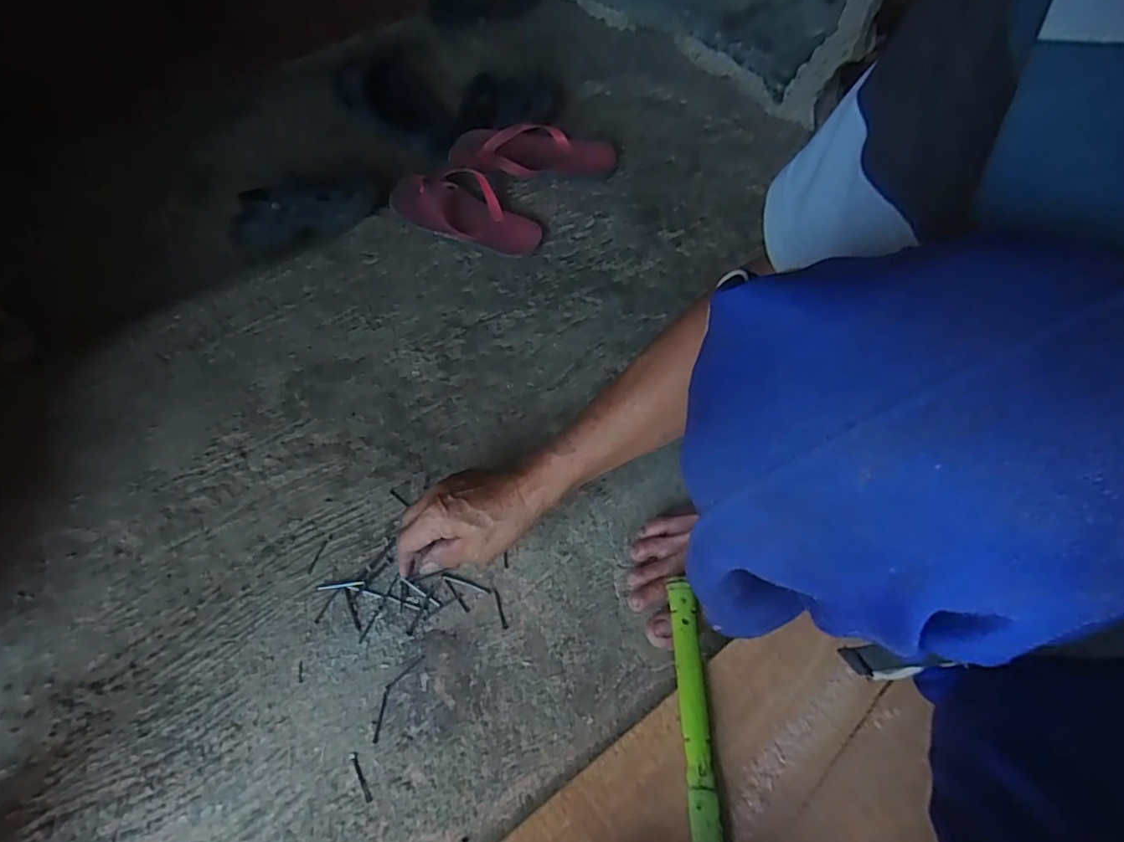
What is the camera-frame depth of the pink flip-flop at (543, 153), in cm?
83.8
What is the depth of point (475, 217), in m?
0.77
